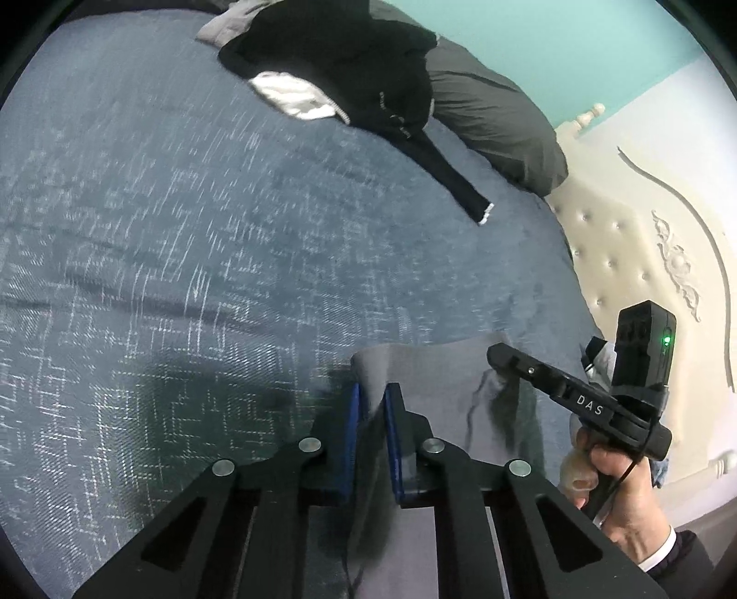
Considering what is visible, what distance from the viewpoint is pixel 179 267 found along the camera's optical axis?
0.416 feet

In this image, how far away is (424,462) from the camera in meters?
0.07

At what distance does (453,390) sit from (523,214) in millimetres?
707

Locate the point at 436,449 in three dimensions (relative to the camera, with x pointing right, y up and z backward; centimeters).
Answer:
(1.9, -3.7, -7.4)

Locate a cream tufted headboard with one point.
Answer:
(636, 258)

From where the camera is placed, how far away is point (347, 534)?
0.12m

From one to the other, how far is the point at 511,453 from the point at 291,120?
1.368ft

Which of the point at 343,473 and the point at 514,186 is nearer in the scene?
the point at 343,473

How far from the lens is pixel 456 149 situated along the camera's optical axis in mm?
561

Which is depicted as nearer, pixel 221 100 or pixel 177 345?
pixel 177 345

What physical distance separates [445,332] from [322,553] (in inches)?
7.83

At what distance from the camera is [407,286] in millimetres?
242

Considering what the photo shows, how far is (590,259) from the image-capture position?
0.75 meters

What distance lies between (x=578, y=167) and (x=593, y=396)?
42.91 inches

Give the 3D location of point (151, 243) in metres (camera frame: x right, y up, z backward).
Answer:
(-0.119, 0.041, -0.120)

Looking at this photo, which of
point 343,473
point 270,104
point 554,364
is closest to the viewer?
point 343,473

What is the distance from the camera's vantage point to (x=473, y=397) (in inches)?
8.83

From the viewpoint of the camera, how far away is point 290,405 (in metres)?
0.14

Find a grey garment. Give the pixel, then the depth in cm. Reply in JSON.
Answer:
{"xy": [433, 369], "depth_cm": 20.5}
